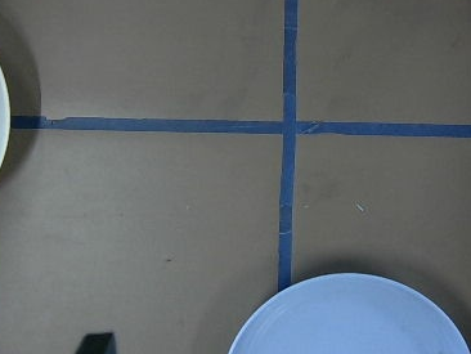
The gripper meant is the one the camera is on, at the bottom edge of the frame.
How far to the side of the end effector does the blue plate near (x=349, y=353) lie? right by 6.7 cm
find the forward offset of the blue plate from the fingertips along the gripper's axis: about 31.0 cm
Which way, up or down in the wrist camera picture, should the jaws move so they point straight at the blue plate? down
